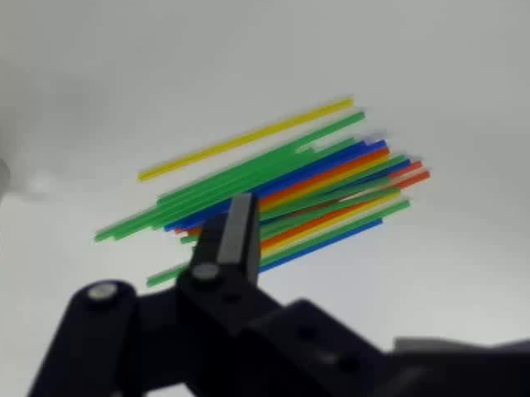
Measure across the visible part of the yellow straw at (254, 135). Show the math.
Actual size ≈ 24.8 cm
Edges: (138, 177), (352, 100)
Size in the image = sqrt((352 - 138)^2 + (177 - 100)^2) = 227 px
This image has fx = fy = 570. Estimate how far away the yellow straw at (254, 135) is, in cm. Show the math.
Depth = focal length * actual size / size in the image = 570 * 24.8 / 227 = 62.3 cm
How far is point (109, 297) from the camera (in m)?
0.104
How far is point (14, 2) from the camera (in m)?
0.531
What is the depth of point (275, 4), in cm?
55.6
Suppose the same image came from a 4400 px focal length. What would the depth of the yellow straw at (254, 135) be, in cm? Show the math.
Depth = focal length * actual size / size in the image = 4400 * 24.8 / 227 = 480.7 cm
